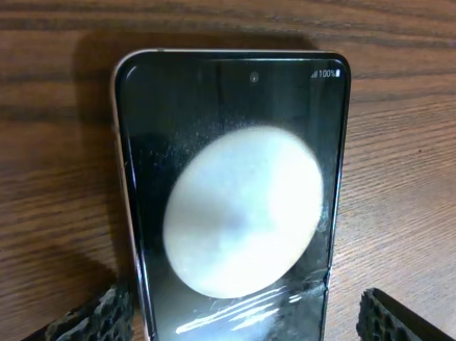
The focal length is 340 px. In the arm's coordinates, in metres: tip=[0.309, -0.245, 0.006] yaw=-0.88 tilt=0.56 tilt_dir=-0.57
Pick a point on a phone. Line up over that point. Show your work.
Phone: pixel (205, 102)
Going straight down, the gripper lands at: (230, 287)
Offset right in the image ≈ -0.007 m
Offset up in the image ≈ 0.055 m
Image right, in the arm's axes = (cos(yaw), sin(yaw)) = (cos(-0.88), sin(-0.88)) = (0.637, -0.771)
Image up, in the arm's axes = (-sin(yaw), cos(yaw)) = (0.771, 0.637)
Move = offset right × image right + offset up × image up = -0.007 × (0.637, -0.771) + 0.055 × (0.771, 0.637) = (0.038, 0.040) m
Target = tip + move = (0.309, -0.245) + (0.038, 0.040) = (0.347, -0.205) m
Length of the move = √(0.038² + 0.040²) = 0.055 m
Lined up already (within 0.02 m)? 0.055 ≥ 0.02, so no
